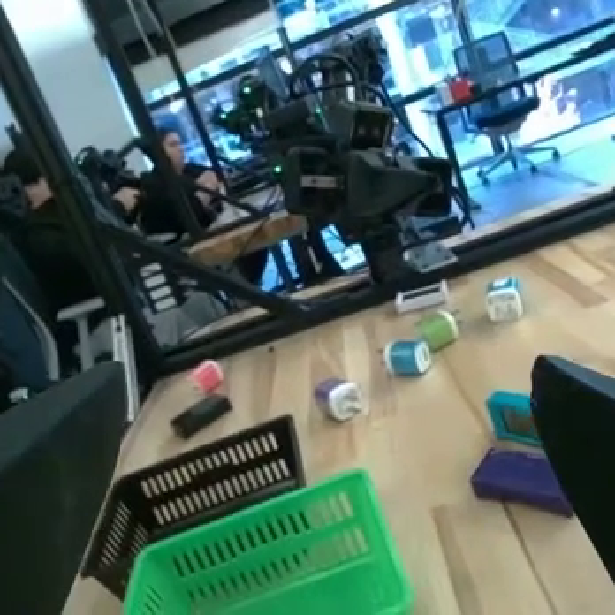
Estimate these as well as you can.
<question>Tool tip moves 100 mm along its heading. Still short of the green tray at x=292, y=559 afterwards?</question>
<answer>yes</answer>
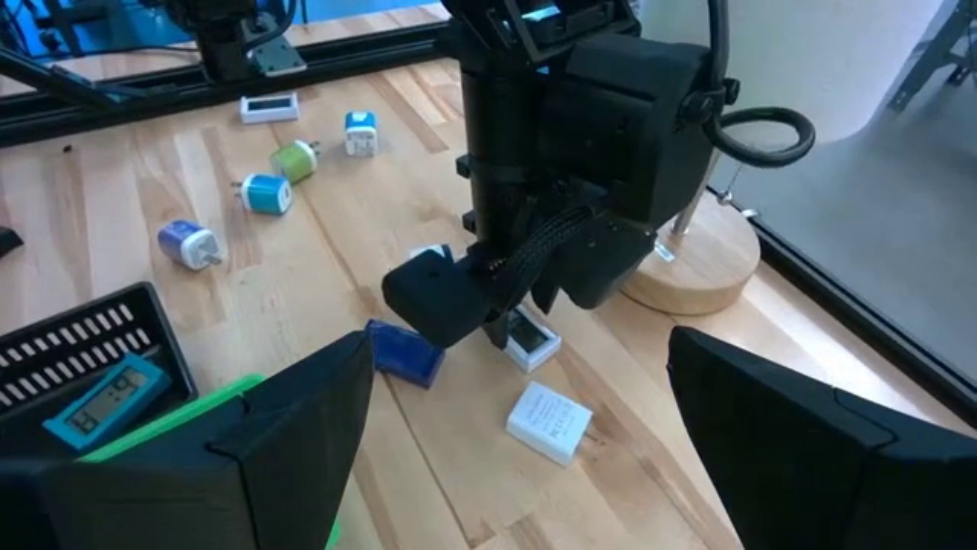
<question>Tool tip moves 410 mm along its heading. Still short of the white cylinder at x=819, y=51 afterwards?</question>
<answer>no</answer>
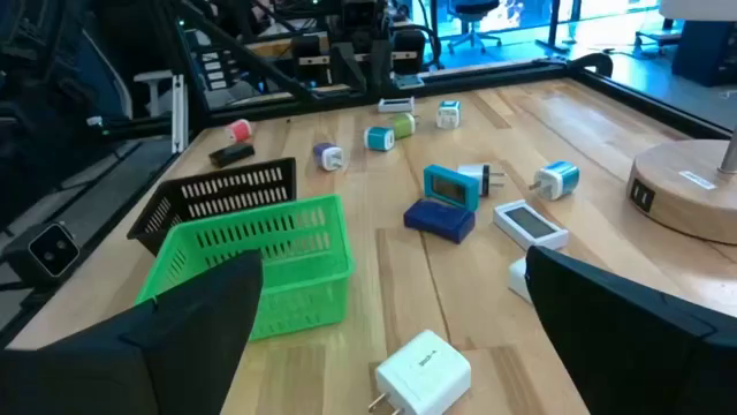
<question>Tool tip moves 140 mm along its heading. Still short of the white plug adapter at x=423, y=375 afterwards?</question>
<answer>no</answer>
